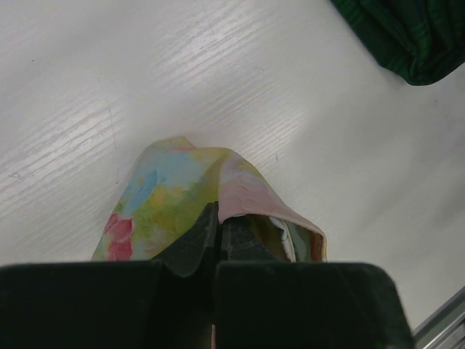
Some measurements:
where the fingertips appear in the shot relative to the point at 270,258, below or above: Above.
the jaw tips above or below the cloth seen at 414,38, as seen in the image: Below.
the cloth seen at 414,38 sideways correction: Right: 5.3in.
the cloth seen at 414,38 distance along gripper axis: 4.8in.
